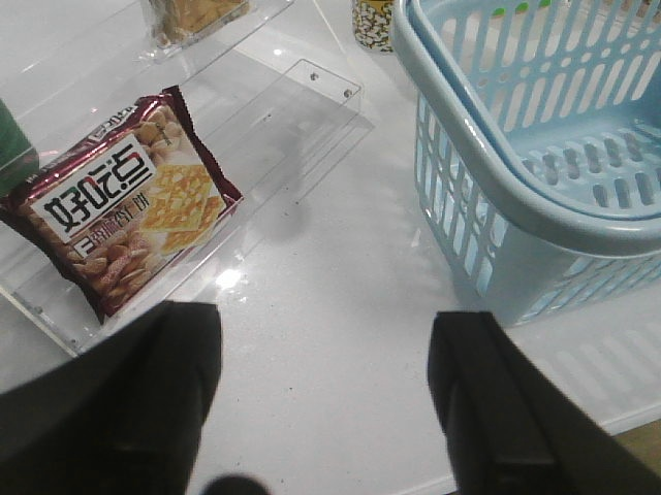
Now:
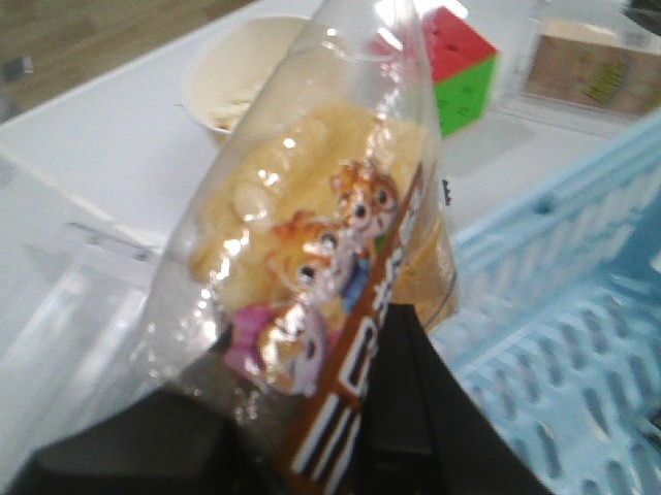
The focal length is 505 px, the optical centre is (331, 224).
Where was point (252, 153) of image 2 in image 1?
out of view
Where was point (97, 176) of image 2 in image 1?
out of view
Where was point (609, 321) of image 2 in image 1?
[623, 144]
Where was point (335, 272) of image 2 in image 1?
out of view
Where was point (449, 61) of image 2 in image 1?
out of view
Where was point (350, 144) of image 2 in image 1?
out of view
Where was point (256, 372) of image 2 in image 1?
out of view
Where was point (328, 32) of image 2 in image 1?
out of view
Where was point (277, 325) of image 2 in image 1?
out of view
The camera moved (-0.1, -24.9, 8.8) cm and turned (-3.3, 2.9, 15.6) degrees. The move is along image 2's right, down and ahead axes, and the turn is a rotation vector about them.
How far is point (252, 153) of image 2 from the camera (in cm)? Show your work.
In image 1: out of view, so can't triangulate
Depth ~ 10.7 cm
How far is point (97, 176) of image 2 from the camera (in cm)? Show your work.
In image 1: out of view, so can't triangulate
Depth ~ 56.3 cm
